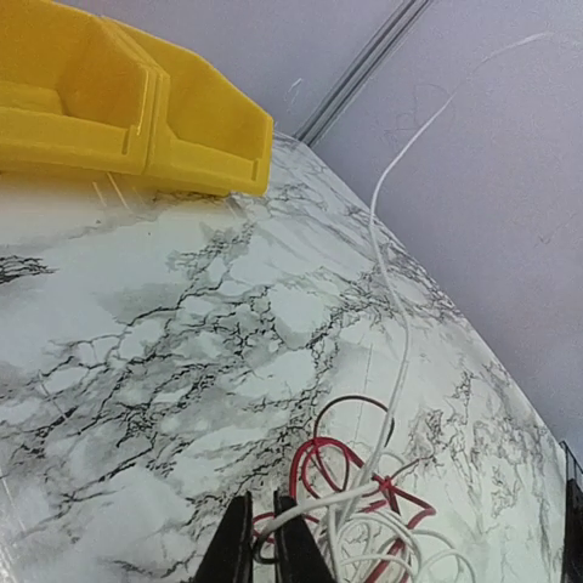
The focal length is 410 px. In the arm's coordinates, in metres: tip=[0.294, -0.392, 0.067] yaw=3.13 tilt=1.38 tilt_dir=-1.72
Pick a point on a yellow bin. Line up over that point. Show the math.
Yellow bin: pixel (56, 97)
Where the gripper would land: (170, 558)
Error right in the picture ≈ -0.177 m
Error up in the picture ≈ 0.298 m
Picture right, in the arm's axes = (cos(yaw), sin(yaw)) = (cos(3.13), sin(3.13)) = (-1.000, 0.012)
Picture up, in the arm's axes = (-sin(yaw), cos(yaw)) = (-0.012, -1.000)
Move = error right × picture right + error up × picture up = -0.177 × (-1.000, 0.012) + 0.298 × (-0.012, -1.000) = (0.173, -0.300) m
Goal = tip + move = (0.294, -0.392) + (0.173, -0.300) = (0.467, -0.692) m
Length of the move = √(0.173² + (-0.300)²) = 0.346 m
Lined up before the move (within 0.02 m)? 0.346 ≥ 0.02, so no
